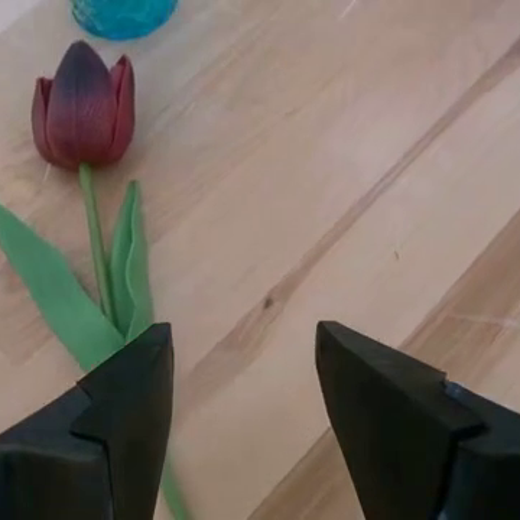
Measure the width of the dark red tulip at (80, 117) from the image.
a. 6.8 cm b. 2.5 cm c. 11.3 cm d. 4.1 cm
d
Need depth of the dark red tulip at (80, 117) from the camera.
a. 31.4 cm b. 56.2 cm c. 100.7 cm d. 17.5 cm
d
